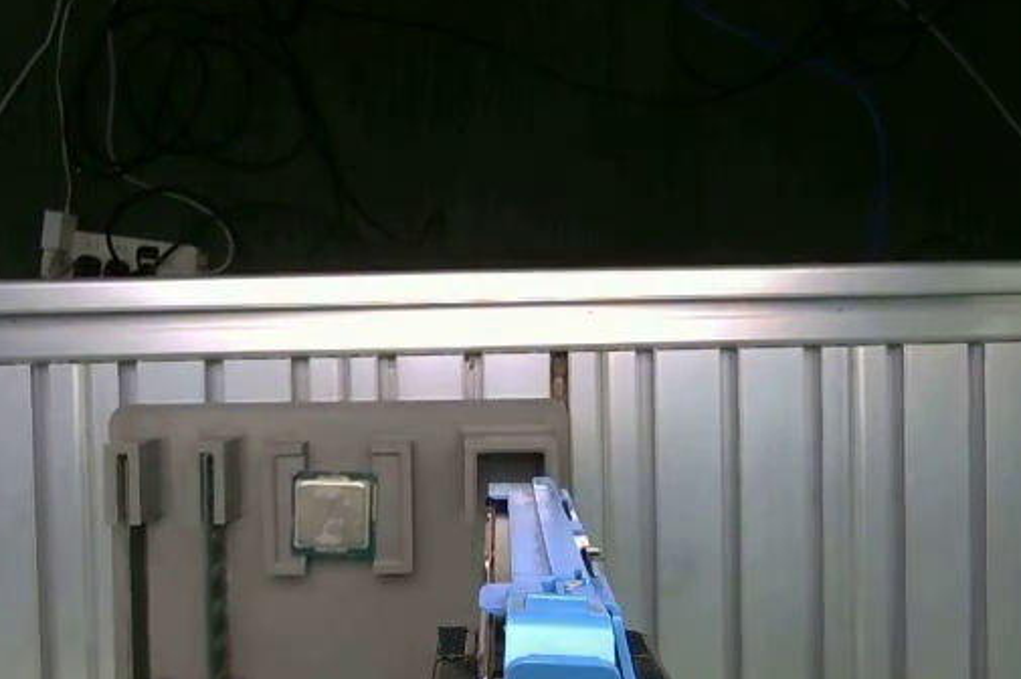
For someone opposite the camera, to bring the processor chip located at column 332, row 516 closer to the disk located at column 532, row 556, should I say move it to your right or left?
Left
Of the disk located at column 532, row 556 and the processor chip located at column 332, row 516, how many sit further left in the photo than the processor chip located at column 332, row 516: one or none?
None
Facing the same way as the lens, would the grey holder plate located at column 259, row 647 be off to your right or left?
Left
